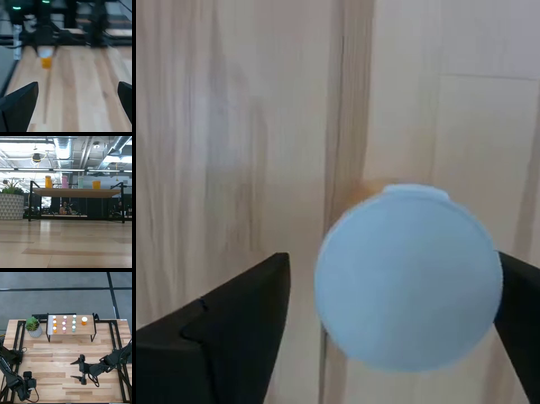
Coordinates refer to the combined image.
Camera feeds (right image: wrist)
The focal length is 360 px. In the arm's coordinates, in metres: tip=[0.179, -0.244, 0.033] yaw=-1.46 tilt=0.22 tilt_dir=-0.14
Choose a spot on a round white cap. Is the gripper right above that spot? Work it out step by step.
Round white cap: at (408, 276)
Where the gripper would land: (386, 268)
Gap right in the image ≈ 0.002 m
Gap up in the image ≈ 0.006 m (as if seen from straight overhead; perspective puts the point's pixel below the landing spot)
Image right, in the arm's axes = (cos(yaw), sin(yaw)) = (cos(-1.46), sin(-1.46)) = (0.111, -0.994)
Image up, in the arm's axes = (-sin(yaw), cos(yaw)) = (0.994, 0.111)
Move = gap right × image right + gap up × image up = 0.002 × (0.111, -0.994) + 0.006 × (0.994, 0.111) = (0.006, -0.001) m
Goal = tip + move = (0.179, -0.244) + (0.006, -0.001) = (0.185, -0.245) m
Length of the move = √(0.006² + (-0.001)²) = 0.006 m
Lined up (within 0.02 m)? 0.006 < 0.02, so yes
